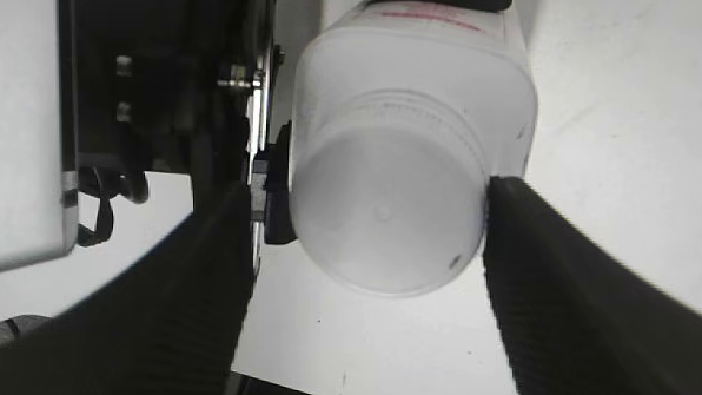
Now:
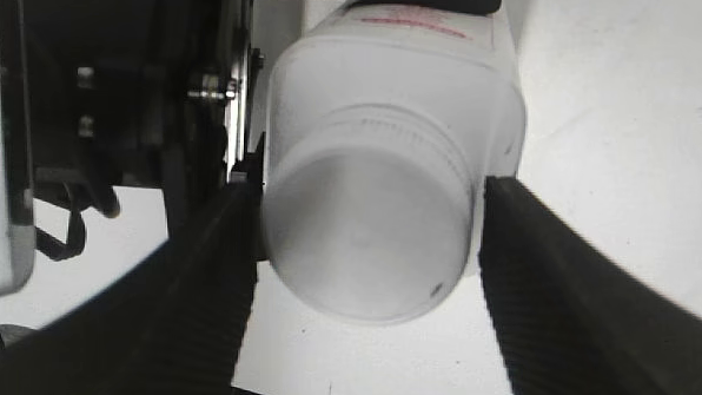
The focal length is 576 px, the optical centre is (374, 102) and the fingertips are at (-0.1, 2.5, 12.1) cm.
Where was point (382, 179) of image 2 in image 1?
[403, 157]
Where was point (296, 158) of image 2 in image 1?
[322, 139]
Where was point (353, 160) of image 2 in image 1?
[377, 140]
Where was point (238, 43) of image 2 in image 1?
[263, 37]
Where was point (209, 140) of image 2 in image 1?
[233, 129]
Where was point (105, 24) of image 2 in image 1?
[142, 16]
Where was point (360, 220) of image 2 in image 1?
[383, 195]
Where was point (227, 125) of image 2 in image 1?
[250, 116]
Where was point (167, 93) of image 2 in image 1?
[198, 81]
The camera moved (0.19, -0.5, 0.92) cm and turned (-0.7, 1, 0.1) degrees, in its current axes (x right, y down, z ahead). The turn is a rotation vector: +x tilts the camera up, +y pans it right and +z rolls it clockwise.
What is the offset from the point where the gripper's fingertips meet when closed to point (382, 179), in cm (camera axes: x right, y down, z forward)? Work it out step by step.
Same point in image 1: (403, 157)
Lens distortion: small
With the camera's turn undone = (403, 157) rotated by (0.7, -1, -0.1) degrees = (393, 150)
Shift in y = 150 - 179 = -29 px
Pixels from centre = 150 - 102 = 48 px
Depth = (focal length * move down - pixels from centre * move ahead) / shift = (576 * (-0.5) - 48 * 0.92) / (-29) = (-288 - 44.16) / (-29) = -332.16 / (-29) = 11.5 cm
Right of the camera = (x - centre x) * depth / focal length = (382 - 374) * 11.5 / 576 = 0.2 cm
Down from the camera = (y - centre y) * depth / focal length = (179 - 102) * 11.5 / 576 = 1.5 cm
From the fingertips = (right, down, depth) - fingertips = (0.2, 1.5, 11.5) - (-0.1, 2.5, 12.1) = (0.3, -1.0, -0.6) cm
Is that point where the fingertips would close? maybe
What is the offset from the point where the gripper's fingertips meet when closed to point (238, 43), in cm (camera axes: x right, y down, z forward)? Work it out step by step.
Same point in image 1: (263, 37)
Lens distortion: small
With the camera's turn undone = (263, 37) rotated by (0.7, -1, -0.1) degrees = (252, 30)
Shift in x = 252 - 238 = 14 px
Pixels from centre = 252 - 374 = -122 px
Depth = (focal length * move right - pixels from centre * move ahead) / shift = (576 * 0.19 - (-122) * 0.92) / 14 = (109.44 - (-112.24)) / 14 = 221.68 / 14 = 15.8 cm
Right of the camera = (x - centre x) * depth / focal length = (238 - 374) * 15.8 / 576 = -3.7 cm
Down from the camera = (y - centre y) * depth / focal length = (43 - 102) * 15.8 / 576 = -1.6 cm
From the fingertips = (right, down, depth) - fingertips = (-3.7, -1.6, 15.8) - (-0.1, 2.5, 12.1) = (-3.6, -4.1, 3.7) cm
Is that point where the fingertips would close? no
